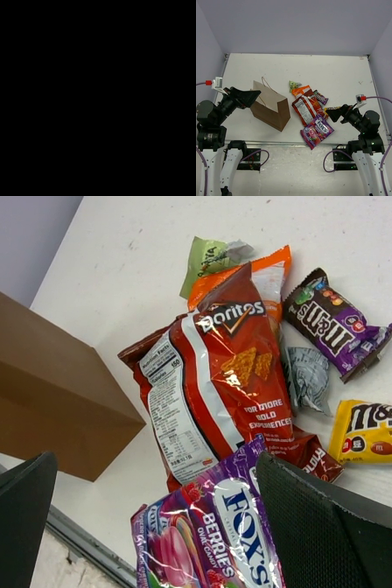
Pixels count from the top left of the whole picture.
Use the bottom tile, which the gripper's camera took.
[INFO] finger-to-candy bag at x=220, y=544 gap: 18.3 cm.
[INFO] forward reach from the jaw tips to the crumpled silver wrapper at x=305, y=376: 13.4 cm.
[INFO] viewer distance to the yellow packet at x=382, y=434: 24.9 cm.
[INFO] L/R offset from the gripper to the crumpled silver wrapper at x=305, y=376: 13.2 cm right.
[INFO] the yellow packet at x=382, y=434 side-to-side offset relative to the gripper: 16.6 cm right.
